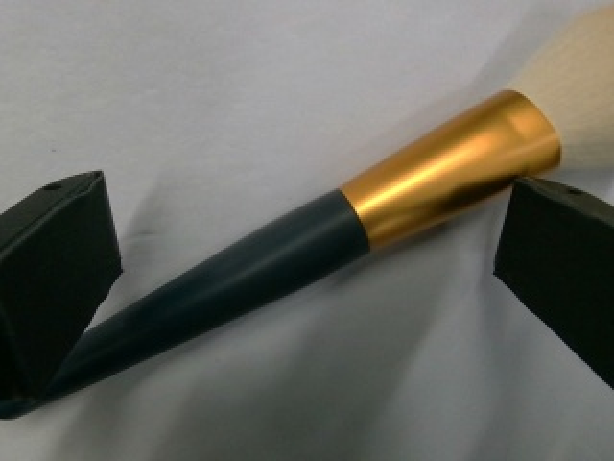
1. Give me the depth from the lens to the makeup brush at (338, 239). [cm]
Approx. 9.3 cm
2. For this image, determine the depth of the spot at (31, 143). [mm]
Approx. 104 mm
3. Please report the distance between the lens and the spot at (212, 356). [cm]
Approx. 10.4 cm
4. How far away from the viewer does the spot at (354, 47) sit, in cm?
Approx. 10.8 cm
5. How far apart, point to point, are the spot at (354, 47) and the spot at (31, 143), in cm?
Approx. 8.7 cm
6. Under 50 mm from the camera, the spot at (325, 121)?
No
